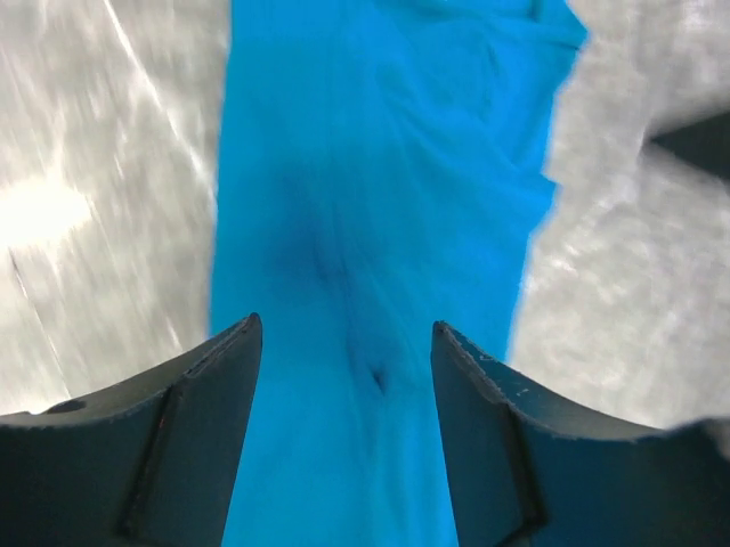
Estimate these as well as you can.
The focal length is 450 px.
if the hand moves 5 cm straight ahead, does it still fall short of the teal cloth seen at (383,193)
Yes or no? yes
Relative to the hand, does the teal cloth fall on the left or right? Right for the teal cloth.
